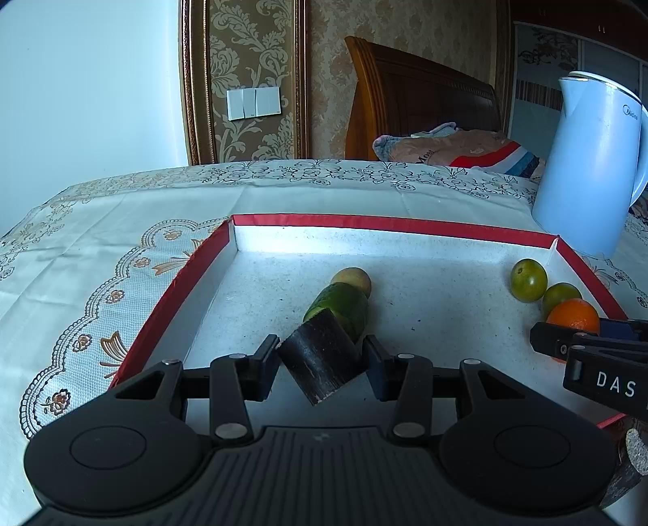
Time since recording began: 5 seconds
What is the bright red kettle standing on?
The kettle is light blue, not red, and it stands on the cloth-covered table.
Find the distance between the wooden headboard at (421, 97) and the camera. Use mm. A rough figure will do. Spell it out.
One thousand one hundred ninety-four millimetres
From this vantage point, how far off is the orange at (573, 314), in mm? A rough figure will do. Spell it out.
One hundred thirty-eight millimetres
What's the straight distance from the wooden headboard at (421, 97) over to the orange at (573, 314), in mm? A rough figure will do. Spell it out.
One thousand three hundred seventy-seven millimetres
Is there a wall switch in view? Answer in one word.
Yes
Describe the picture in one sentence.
A black gripper holds a dark cylindrical piece over a white tray with a red rim containing several fruits, on a table with a patterned cloth, with a light blue kettle and a bed behind.
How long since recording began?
It has been 5 seconds since recording began.
